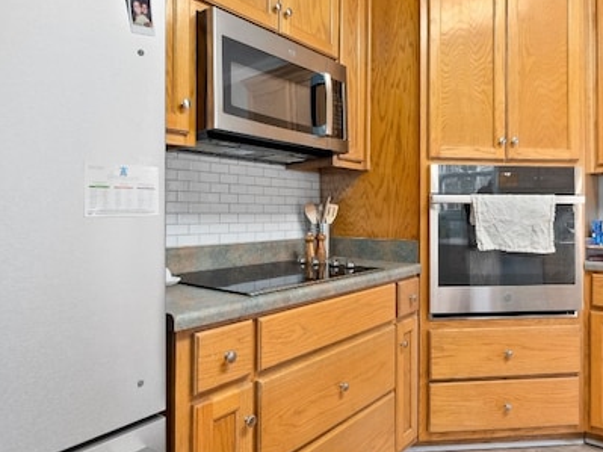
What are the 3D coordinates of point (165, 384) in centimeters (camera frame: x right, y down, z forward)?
(-31, 37, 109)

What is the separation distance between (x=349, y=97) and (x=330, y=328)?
1.14 metres

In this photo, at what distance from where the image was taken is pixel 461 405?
83.3 inches

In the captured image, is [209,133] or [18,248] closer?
[18,248]

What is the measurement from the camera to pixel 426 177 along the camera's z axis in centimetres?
210

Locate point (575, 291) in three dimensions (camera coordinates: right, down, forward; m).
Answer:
(1.31, 0.31, 2.12)

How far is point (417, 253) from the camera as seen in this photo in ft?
6.97

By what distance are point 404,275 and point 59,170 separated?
1.48m

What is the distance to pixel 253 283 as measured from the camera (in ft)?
5.04

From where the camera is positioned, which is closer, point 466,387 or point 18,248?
point 18,248

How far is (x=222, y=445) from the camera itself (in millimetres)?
1228

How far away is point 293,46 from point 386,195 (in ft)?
2.81

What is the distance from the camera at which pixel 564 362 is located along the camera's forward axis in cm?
212

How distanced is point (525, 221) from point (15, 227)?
195cm

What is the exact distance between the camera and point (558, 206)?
82.2 inches

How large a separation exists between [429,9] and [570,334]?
66.4 inches

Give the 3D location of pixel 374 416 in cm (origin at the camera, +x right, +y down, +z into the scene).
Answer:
(30, 76, 184)

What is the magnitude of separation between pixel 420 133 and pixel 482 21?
24.1 inches

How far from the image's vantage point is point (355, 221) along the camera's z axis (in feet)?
7.72

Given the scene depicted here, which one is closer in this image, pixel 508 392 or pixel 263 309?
pixel 263 309

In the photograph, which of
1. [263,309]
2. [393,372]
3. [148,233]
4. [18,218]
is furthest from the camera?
[393,372]

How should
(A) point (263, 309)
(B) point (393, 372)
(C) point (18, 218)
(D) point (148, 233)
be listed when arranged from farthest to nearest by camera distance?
(B) point (393, 372), (A) point (263, 309), (D) point (148, 233), (C) point (18, 218)

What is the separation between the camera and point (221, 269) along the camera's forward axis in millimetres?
1960
